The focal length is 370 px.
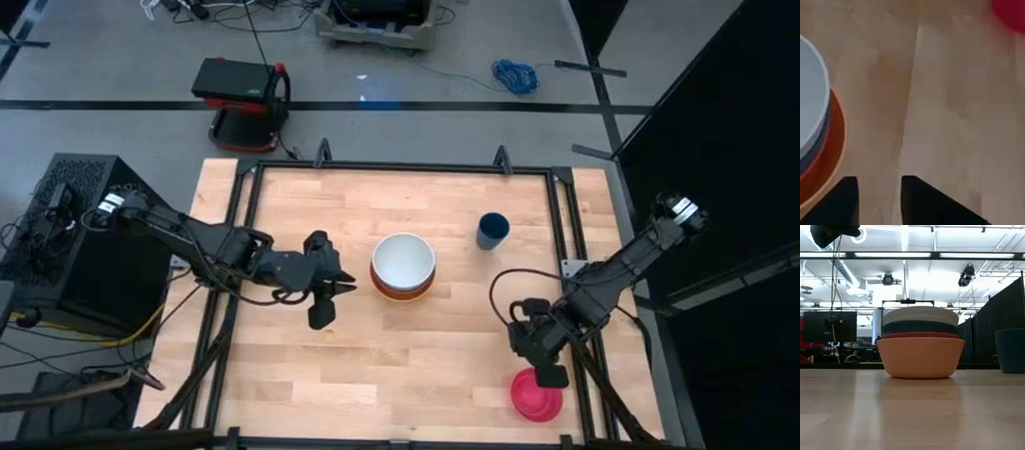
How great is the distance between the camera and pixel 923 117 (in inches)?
16.73

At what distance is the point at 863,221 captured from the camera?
1.116ft

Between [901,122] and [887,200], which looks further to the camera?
[901,122]

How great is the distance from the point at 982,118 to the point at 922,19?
0.544ft

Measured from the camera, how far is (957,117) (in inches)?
17.21

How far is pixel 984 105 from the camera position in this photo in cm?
45.7

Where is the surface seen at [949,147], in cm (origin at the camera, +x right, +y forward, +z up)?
(3.8, 41.2, -3.8)

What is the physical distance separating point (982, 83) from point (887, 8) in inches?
6.51

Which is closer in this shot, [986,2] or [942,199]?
[942,199]

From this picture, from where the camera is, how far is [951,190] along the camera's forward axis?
383mm

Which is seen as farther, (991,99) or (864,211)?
(991,99)

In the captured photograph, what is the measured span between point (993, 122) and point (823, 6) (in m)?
0.26

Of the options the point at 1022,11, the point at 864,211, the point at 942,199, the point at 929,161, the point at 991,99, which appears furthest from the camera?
the point at 1022,11

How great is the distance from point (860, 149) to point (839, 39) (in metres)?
0.16

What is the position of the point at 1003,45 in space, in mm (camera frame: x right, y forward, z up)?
(118, 525, 88)

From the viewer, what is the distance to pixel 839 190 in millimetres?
92

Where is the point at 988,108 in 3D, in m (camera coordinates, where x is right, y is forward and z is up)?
(0.086, 0.456, 0.004)

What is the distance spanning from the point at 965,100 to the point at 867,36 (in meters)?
0.15

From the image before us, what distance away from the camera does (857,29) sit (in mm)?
479

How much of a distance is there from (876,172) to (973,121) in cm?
13.4

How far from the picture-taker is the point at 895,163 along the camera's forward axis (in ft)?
1.26

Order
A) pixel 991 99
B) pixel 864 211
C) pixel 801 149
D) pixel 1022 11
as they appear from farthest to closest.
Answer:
pixel 1022 11, pixel 991 99, pixel 864 211, pixel 801 149

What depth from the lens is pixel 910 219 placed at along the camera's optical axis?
0.09 meters
